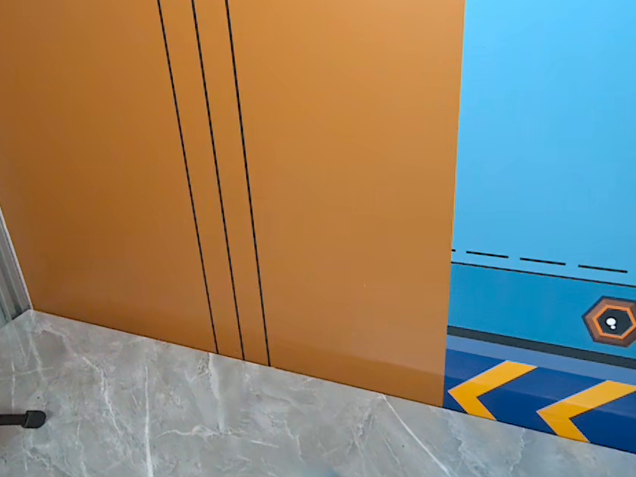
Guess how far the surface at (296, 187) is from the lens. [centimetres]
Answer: about 48.9 centimetres
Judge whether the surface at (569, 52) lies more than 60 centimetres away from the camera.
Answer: no
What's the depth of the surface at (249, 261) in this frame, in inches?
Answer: about 21.5 inches
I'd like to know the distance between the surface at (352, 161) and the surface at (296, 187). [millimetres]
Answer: about 65 millimetres
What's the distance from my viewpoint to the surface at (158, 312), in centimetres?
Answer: about 63.4 centimetres
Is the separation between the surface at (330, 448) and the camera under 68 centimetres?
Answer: yes
